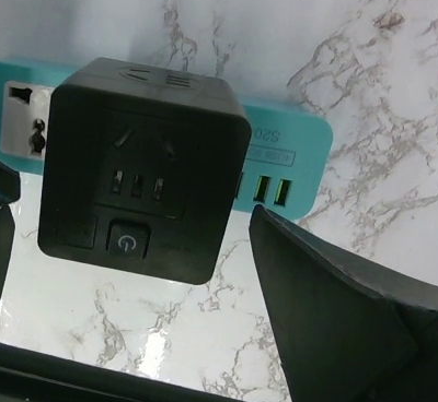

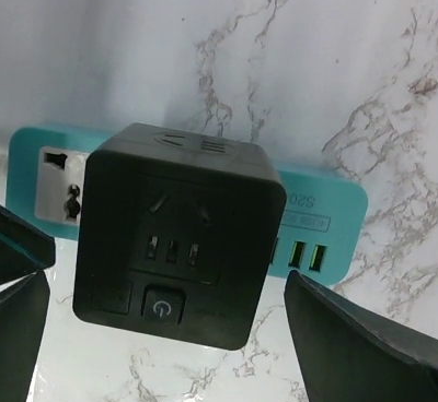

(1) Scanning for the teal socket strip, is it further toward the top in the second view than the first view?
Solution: no
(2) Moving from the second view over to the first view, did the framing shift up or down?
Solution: down
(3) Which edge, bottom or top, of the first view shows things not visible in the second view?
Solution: bottom
